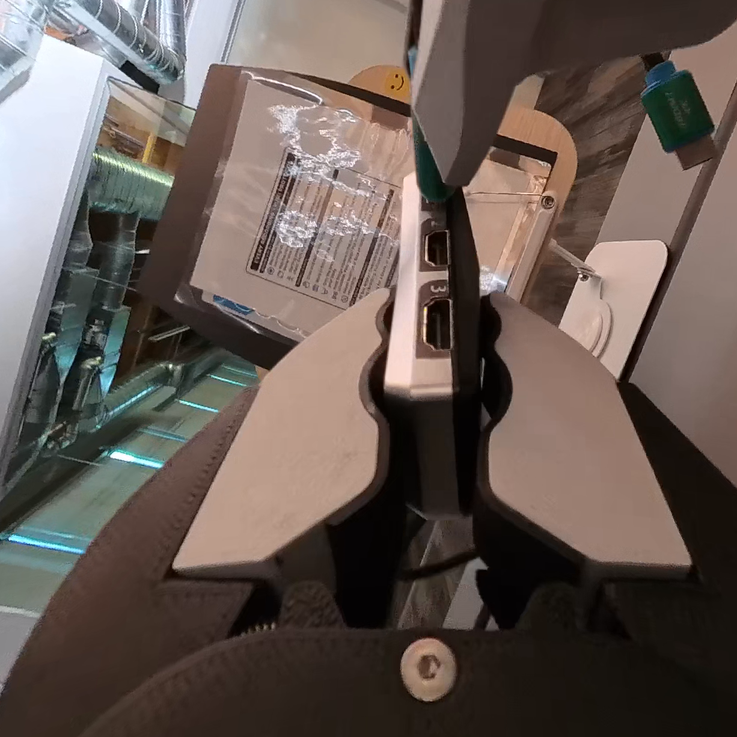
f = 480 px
What's the distance from my viewpoint to the spot at 267,168, in mm? Answer: I'd estimate 476 millimeters.
What's the distance from my viewpoint to the spot at 729,181, in mm? Answer: I'd estimate 362 millimeters.
What's the distance from my viewpoint to the spot at 704,177, in mm? Answer: I'd estimate 395 millimeters.
What's the distance from my viewpoint to the spot at 349,25, in mm? Answer: I'd estimate 3633 millimeters.
What's the distance from my viewpoint to the spot at 293,3, in mm? Answer: I'd estimate 3601 millimeters.
